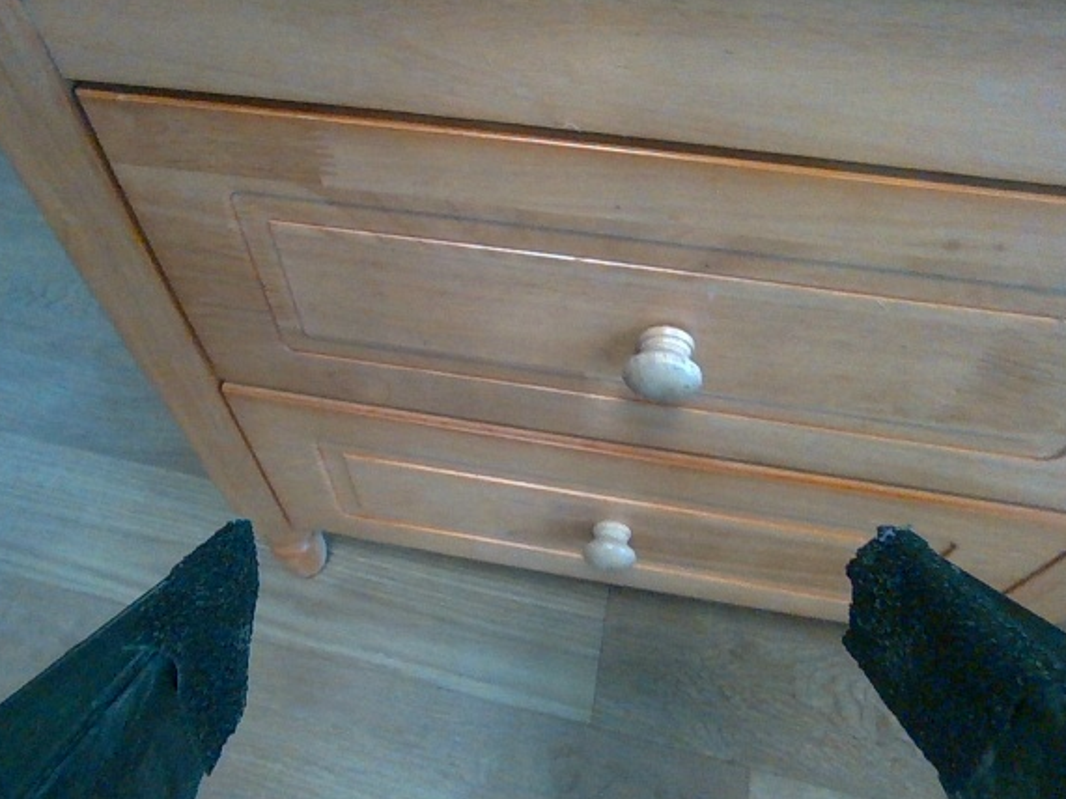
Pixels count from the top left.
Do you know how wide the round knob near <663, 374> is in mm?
Looks like 23 millimetres.
